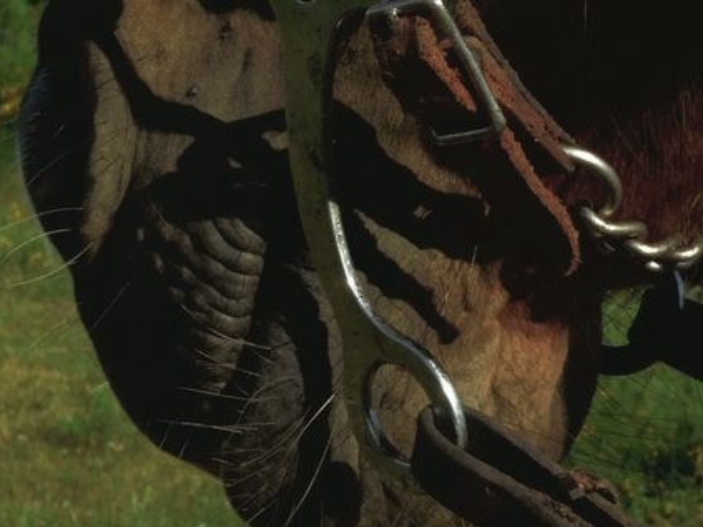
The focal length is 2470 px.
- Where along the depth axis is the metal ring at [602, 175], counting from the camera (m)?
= 0.798
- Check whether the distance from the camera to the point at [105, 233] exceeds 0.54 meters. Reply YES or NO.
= YES.
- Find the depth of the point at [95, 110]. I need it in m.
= 0.839
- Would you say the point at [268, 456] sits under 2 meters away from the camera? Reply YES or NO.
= YES.
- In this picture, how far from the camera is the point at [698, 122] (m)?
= 0.824
